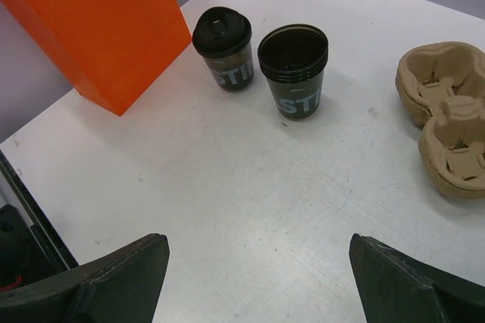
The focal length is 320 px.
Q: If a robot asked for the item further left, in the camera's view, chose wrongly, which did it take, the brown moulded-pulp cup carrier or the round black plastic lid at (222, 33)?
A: the brown moulded-pulp cup carrier
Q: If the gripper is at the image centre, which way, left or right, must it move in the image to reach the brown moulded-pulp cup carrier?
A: right
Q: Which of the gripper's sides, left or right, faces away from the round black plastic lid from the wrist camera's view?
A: right
